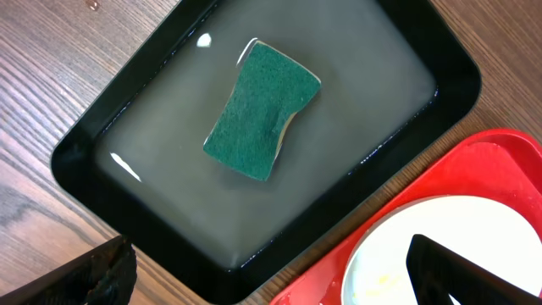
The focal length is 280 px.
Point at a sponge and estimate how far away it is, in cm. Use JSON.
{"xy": [277, 85], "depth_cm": 19.2}
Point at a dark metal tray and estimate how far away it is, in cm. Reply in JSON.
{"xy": [224, 285], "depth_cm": 24.9}
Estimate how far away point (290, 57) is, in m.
0.217
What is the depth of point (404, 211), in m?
0.237
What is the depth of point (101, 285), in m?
0.079
